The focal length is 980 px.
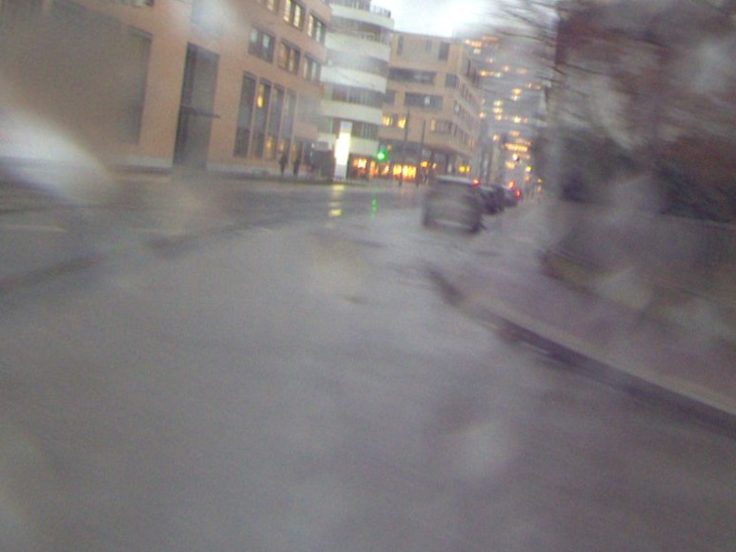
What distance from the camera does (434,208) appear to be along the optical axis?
3074 cm

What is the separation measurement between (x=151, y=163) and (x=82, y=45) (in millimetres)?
10533

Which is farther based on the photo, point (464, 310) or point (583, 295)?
point (583, 295)

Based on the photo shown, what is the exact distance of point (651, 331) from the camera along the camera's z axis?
10.9m

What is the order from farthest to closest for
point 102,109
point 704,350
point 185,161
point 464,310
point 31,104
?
point 185,161 → point 102,109 → point 31,104 → point 464,310 → point 704,350

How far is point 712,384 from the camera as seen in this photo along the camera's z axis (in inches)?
325

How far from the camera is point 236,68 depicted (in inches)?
2613

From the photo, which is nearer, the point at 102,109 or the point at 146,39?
the point at 102,109

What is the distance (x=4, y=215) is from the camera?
52.0 ft

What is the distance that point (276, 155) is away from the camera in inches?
3106

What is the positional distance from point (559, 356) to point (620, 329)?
1.45 meters

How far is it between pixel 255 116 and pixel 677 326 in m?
63.0

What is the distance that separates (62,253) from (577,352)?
20.9 feet

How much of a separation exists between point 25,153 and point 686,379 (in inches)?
1514

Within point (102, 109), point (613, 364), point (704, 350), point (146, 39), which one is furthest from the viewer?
point (146, 39)

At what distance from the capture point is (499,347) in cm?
954

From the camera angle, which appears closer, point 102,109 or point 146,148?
point 102,109

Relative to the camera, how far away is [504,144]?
122 feet

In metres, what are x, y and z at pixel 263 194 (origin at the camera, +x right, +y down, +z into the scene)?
(-3.67, -2.88, 35.84)

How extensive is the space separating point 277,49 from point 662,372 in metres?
69.0

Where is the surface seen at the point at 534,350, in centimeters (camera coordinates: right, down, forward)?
(166, 70, 962)

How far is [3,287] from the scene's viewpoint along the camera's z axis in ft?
30.5

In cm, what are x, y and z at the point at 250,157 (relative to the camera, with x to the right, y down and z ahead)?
(-835, -834, 7215)
